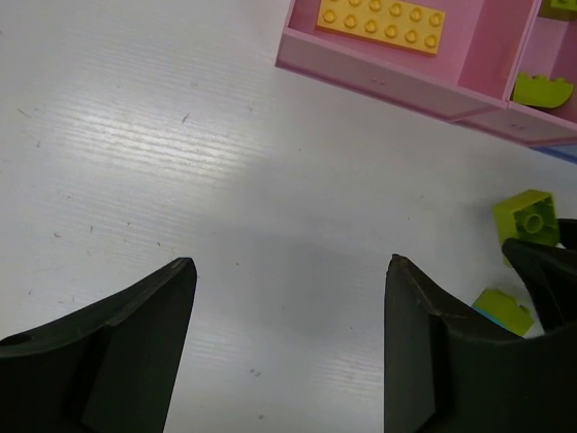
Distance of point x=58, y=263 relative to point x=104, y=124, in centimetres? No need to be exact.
11

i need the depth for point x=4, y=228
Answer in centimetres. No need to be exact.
30

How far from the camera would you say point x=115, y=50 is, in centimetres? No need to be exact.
30

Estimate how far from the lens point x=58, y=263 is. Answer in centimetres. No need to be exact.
31

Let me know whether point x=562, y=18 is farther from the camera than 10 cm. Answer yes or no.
yes

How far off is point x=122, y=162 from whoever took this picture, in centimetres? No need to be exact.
31

